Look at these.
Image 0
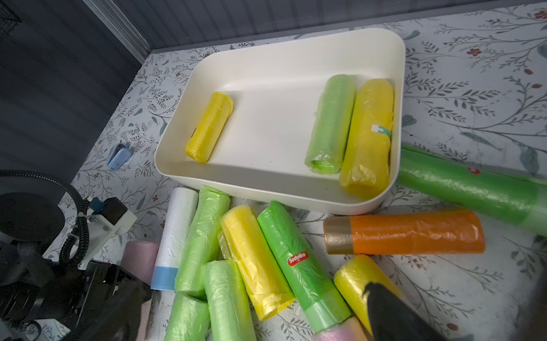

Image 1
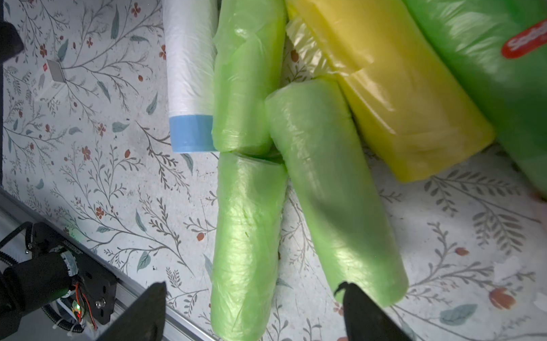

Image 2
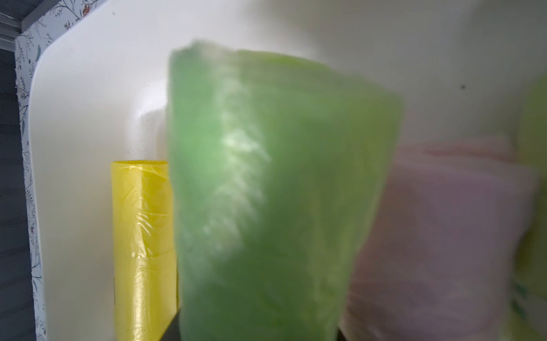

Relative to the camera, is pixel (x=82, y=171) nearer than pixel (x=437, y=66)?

no

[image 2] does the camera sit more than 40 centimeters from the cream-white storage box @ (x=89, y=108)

no

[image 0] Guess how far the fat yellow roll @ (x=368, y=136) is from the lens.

about 30.1 centimeters

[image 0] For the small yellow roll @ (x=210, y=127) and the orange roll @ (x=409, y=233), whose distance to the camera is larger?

the small yellow roll

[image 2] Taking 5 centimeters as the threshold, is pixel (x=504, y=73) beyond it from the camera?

yes

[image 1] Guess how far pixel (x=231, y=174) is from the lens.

about 15.8 centimeters

